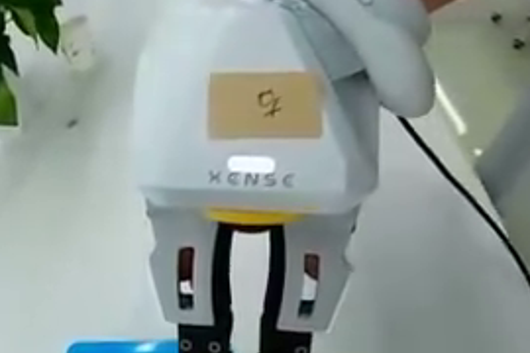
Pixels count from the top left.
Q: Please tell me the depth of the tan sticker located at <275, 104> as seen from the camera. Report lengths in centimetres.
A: 9.2 centimetres.
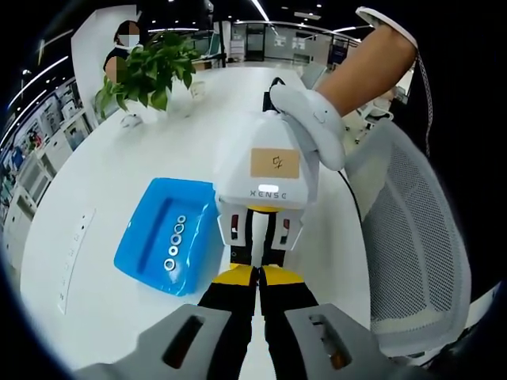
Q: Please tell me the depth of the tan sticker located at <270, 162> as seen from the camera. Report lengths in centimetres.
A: 8.6 centimetres.
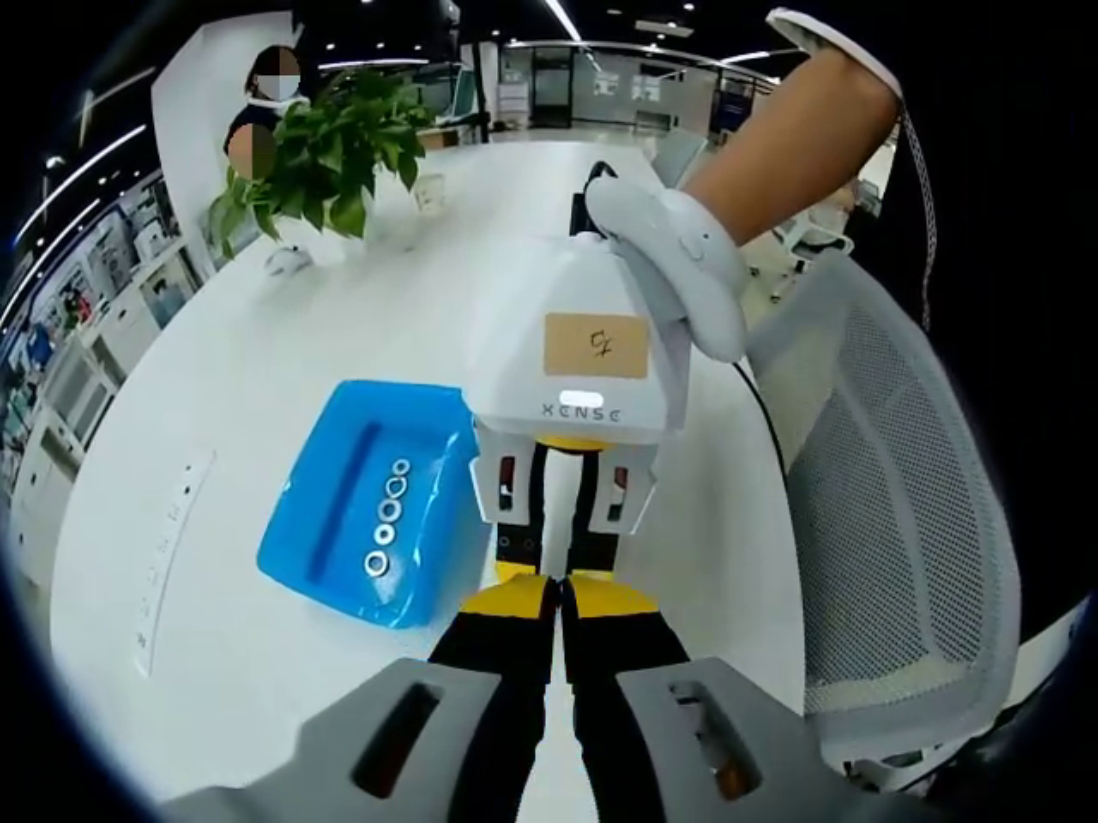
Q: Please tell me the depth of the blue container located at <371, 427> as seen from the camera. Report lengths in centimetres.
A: 28.6 centimetres.
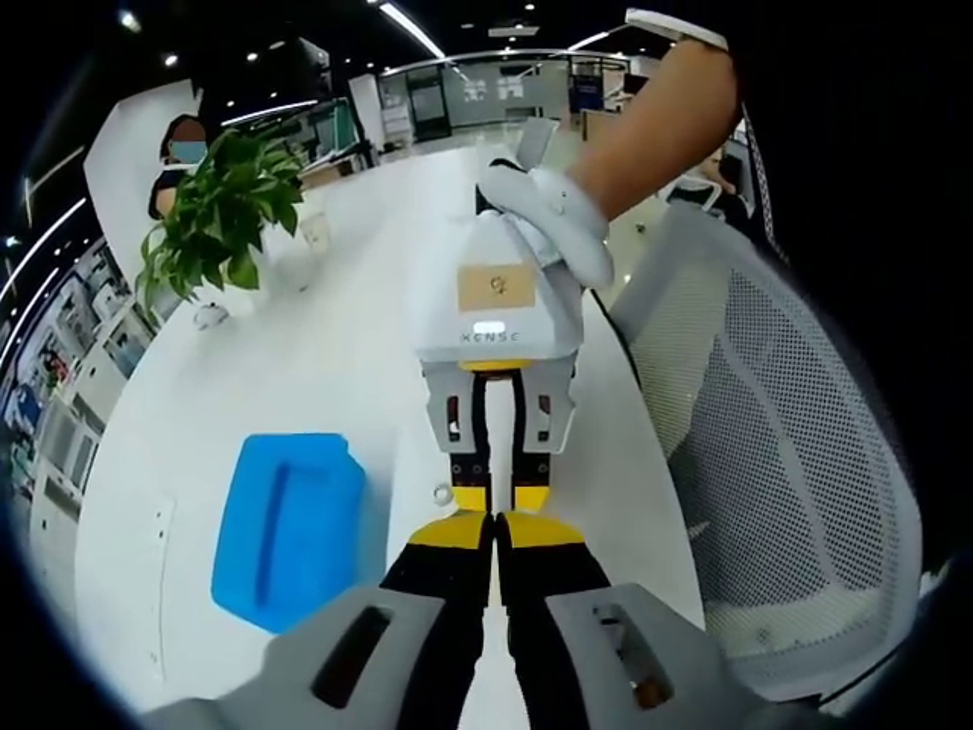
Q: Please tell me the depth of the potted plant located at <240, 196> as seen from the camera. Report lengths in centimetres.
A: 33.2 centimetres.
